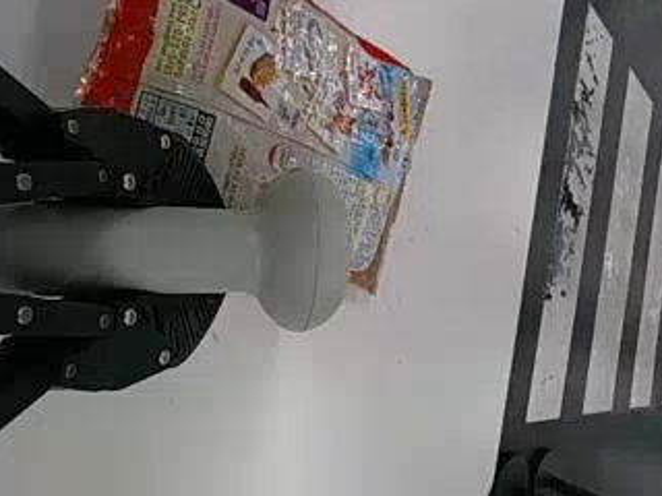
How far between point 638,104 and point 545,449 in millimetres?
2374

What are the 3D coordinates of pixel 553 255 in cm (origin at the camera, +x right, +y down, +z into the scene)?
(114.0, 3.7, 222.6)

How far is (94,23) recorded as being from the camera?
0.753 ft

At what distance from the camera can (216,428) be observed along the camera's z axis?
0.945 feet

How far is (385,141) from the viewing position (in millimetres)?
297

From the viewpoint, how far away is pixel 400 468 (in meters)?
0.404

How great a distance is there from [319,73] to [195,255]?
0.139m

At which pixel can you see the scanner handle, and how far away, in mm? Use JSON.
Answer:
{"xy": [174, 251], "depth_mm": 182}

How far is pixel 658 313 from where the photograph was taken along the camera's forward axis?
11.677 feet

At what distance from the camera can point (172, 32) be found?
21.5 cm

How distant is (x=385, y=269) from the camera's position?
0.375 m

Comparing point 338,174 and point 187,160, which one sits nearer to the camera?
point 187,160

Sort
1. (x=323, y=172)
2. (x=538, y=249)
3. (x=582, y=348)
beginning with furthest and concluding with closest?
1. (x=582, y=348)
2. (x=538, y=249)
3. (x=323, y=172)

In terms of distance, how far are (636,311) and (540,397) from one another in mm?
1515

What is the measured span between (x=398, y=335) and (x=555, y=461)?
2.572 meters

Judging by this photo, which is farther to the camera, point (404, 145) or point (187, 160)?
point (404, 145)

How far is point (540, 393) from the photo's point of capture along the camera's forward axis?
2239mm

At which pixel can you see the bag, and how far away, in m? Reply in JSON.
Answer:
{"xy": [278, 114], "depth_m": 0.244}

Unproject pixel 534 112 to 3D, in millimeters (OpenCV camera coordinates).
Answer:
(244, -163, 520)
